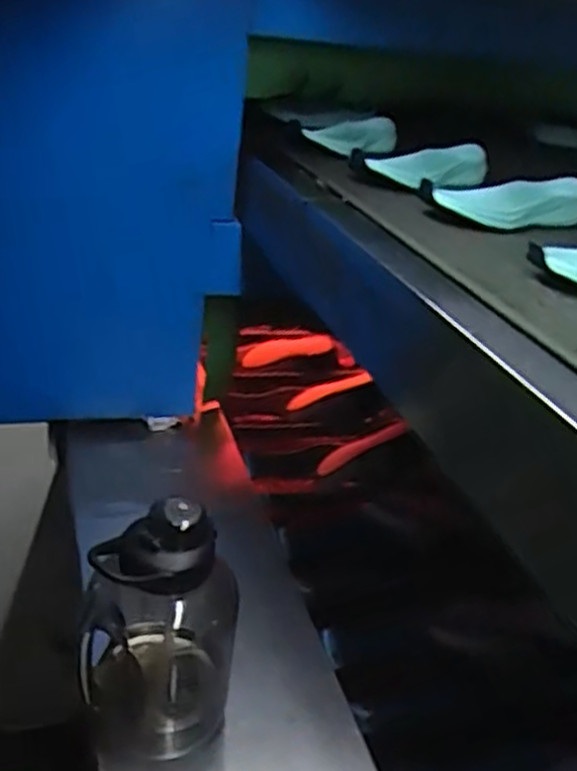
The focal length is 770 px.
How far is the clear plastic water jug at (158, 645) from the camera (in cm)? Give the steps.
Edge pixels: (171, 496), (146, 760)
Real span: about 22.9 cm
Span in pixels = sqrt((171 - 146)^2 + (760 - 496)^2) = 265 px
Distance = focal length * real span / span in pixels = 770 * 22.9 / 265 = 66.5 cm
